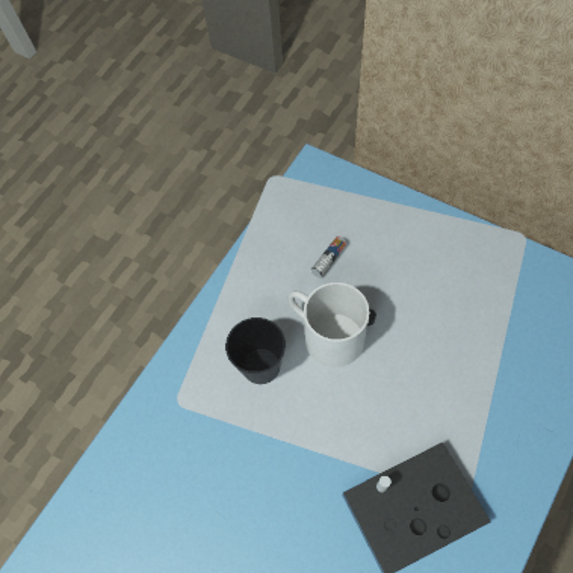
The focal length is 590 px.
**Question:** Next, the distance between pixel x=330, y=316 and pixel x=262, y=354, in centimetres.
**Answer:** 11.7 centimeters.

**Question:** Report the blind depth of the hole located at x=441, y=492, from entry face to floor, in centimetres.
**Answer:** 2.2 centimeters.

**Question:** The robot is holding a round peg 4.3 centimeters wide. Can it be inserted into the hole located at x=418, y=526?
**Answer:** No.

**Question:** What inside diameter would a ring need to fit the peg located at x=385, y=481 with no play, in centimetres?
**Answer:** 1.4 centimeters.

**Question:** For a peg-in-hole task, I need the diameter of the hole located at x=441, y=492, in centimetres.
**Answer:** 2.3 centimeters.

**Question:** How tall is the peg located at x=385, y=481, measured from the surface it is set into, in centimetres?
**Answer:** 4.1 centimeters.

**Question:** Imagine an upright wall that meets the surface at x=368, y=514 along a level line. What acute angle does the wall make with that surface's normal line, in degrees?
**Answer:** 0 degrees.

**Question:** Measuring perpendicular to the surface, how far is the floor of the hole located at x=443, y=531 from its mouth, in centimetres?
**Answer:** 1.0 centimeters.

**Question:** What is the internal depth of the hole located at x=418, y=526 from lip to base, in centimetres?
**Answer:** 1.5 centimeters.

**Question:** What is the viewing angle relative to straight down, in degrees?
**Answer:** 28 degrees.

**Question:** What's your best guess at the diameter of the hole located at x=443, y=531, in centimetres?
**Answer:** 1.6 centimeters.

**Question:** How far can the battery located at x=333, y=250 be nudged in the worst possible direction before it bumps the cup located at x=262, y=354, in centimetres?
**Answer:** 13.5 centimeters.

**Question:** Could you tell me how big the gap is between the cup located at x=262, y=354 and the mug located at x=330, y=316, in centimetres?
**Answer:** 3.1 centimeters.

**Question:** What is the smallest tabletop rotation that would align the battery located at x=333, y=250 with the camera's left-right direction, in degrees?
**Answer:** 54 degrees.

